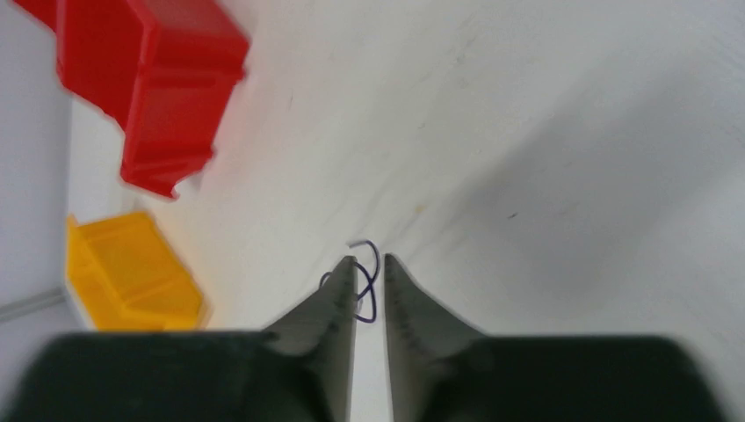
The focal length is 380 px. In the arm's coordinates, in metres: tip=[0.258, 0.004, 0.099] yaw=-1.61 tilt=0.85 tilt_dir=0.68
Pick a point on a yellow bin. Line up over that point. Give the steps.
Yellow bin: at (133, 285)
Spot straight below the gripper: (463, 211)
Error right in the image ~ -0.334 m
Error up in the image ~ -0.122 m
Image right, in the arm's axes = (cos(yaw), sin(yaw)) = (cos(-1.61), sin(-1.61)) = (-0.039, -0.999)
Image up, in the arm's axes = (-sin(yaw), cos(yaw)) = (0.999, -0.039)
Move = error right * image right + error up * image up = -0.334 * (-0.039, -0.999) + (-0.122) * (0.999, -0.039) = (-0.109, 0.338) m
Goal = tip + move = (0.258, 0.004) + (-0.109, 0.338) = (0.149, 0.342) m
Distance to move = sqrt((-0.109)**2 + 0.338**2) = 0.355 m
Lined up already (within 0.02 m)? 0.355 >= 0.02, so no
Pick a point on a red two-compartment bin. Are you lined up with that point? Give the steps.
Red two-compartment bin: at (151, 53)
Spot straight below the gripper: (463, 211)
Error right in the image ~ -0.176 m
Error up in the image ~ 0.090 m
Image right, in the arm's axes = (cos(yaw), sin(yaw)) = (cos(-1.61), sin(-1.61)) = (-0.039, -0.999)
Image up, in the arm's axes = (-sin(yaw), cos(yaw)) = (0.999, -0.039)
Move = error right * image right + error up * image up = -0.176 * (-0.039, -0.999) + 0.090 * (0.999, -0.039) = (0.097, 0.172) m
Goal = tip + move = (0.258, 0.004) + (0.097, 0.172) = (0.355, 0.176) m
Distance to move = sqrt(0.097**2 + 0.172**2) = 0.197 m
Lined up (within 0.02 m)? 0.197 >= 0.02, so no
